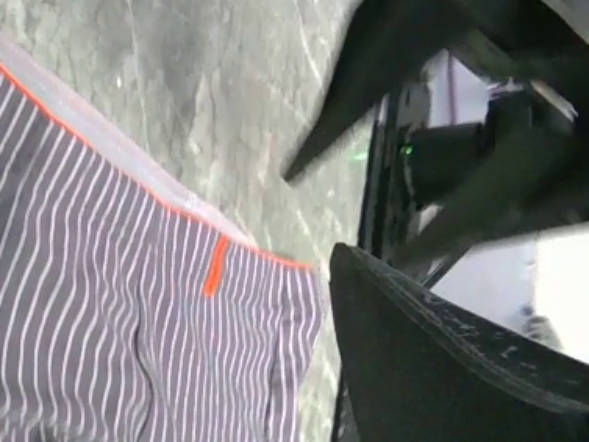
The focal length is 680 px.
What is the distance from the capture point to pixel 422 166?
541mm

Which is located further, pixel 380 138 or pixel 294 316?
pixel 380 138

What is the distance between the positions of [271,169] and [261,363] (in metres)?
0.109

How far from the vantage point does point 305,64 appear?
442 millimetres

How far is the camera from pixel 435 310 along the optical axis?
4.24 inches

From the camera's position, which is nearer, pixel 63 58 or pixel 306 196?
pixel 63 58

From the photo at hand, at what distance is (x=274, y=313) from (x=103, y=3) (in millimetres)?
196

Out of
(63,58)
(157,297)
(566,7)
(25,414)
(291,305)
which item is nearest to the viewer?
(566,7)

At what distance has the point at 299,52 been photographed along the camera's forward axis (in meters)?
0.435

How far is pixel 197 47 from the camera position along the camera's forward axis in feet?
1.107

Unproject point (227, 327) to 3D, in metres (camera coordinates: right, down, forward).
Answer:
(-0.035, 0.054, 0.347)

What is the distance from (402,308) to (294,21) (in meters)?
0.353

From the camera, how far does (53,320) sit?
0.246 m

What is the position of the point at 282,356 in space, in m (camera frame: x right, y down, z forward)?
(-0.009, 0.077, 0.394)

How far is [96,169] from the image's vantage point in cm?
26.9

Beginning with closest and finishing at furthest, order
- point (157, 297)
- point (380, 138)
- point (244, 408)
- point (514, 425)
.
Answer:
point (514, 425)
point (157, 297)
point (244, 408)
point (380, 138)

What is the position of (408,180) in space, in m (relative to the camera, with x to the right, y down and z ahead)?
(0.086, -0.032, 0.548)

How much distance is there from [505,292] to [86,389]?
26.96 inches

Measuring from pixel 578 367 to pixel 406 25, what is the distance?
0.432ft

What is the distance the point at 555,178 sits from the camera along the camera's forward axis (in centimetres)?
23.8

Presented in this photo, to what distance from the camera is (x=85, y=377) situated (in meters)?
0.259

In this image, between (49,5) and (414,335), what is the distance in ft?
0.695

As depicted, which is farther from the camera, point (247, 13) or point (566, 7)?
point (247, 13)
